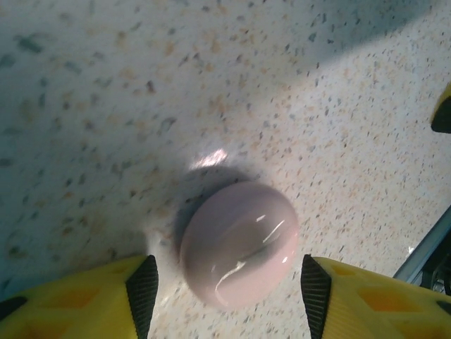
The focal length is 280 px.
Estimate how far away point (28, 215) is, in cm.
7.1
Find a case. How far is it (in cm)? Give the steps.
Pixel: (238, 244)
Edges: (192, 292), (285, 198)
Size in pixels = √((285 - 192)² + (292 - 198)²) = 132 px
True size ≈ 4.8 cm
Distance from the camera = focal length · true size / size in pixels = 280 · 4.8 / 132 = 10.2 cm
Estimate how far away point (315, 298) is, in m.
0.083
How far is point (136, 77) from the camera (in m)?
0.077
